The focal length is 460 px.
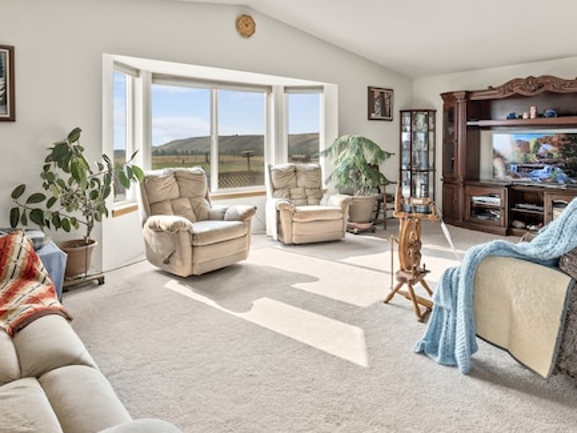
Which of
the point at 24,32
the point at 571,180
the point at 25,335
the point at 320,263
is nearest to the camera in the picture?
the point at 25,335

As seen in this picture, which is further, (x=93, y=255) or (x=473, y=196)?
(x=473, y=196)

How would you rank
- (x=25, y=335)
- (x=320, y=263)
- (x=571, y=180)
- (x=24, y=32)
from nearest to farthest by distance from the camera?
(x=25, y=335) → (x=24, y=32) → (x=320, y=263) → (x=571, y=180)

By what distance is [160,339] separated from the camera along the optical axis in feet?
9.06

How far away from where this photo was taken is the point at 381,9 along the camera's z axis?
4.94m

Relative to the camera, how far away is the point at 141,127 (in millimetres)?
5190

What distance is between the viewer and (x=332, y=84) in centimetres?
629

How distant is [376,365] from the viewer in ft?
8.01

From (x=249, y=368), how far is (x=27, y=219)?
2.46 m

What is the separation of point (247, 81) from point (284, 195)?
1669 mm

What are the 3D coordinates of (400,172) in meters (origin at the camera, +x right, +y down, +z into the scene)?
(1.73, -0.69, 7.10)

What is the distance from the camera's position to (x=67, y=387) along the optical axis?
1.42 metres

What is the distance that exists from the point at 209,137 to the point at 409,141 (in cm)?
308

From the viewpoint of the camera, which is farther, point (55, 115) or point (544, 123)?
point (544, 123)

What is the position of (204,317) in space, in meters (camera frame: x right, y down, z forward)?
(-0.57, 0.68, 3.11)

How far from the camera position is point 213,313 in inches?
126

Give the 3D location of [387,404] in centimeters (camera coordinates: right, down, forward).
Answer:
(43, 83, 207)

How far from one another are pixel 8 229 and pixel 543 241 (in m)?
3.46

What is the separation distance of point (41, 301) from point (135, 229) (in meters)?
2.97

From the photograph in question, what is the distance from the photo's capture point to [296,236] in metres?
5.35

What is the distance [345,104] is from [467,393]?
494 centimetres

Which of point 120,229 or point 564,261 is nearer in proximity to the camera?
point 564,261

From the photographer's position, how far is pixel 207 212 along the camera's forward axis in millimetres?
4617
